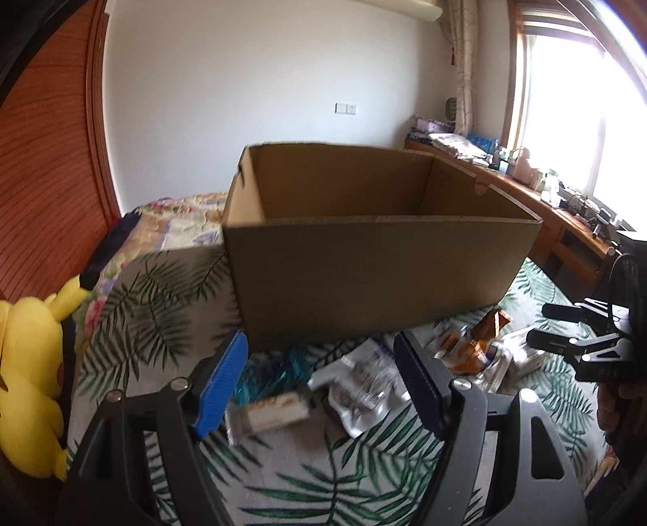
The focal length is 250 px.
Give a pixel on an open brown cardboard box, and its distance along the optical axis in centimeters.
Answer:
(376, 259), 15.5 centimeters

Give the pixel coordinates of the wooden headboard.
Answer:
(49, 162)

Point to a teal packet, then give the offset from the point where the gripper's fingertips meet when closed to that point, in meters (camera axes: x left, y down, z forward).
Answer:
(263, 376), offset (0.043, 0.046, 0.040)

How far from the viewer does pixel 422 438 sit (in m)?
0.142

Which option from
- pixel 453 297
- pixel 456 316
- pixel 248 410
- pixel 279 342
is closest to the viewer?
pixel 248 410

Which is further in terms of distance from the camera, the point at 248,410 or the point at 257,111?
the point at 257,111

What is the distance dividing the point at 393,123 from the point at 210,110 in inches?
58.19

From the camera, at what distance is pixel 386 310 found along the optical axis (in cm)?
19.8

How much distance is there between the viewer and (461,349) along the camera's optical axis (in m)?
0.191

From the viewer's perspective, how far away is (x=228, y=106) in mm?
1415

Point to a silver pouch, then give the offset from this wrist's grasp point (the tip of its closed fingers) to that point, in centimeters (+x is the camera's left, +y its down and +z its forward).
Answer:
[359, 384], offset (-2.7, 4.8, 3.3)

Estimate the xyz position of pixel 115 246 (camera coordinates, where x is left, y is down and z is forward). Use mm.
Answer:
(703, -75, 629)

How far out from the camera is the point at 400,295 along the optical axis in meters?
0.187

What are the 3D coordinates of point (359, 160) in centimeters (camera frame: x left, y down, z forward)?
(-5.5, -16.0, 33.9)

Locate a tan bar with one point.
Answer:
(271,413)

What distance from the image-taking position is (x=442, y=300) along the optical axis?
0.692 feet

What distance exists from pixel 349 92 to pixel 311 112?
0.345 metres

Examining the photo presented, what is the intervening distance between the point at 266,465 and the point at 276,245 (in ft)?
0.474

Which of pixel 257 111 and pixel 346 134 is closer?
pixel 257 111

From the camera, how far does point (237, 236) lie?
12.4cm

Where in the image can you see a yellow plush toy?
[28,372]

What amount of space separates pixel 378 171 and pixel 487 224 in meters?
0.231

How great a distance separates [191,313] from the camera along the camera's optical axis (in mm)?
224
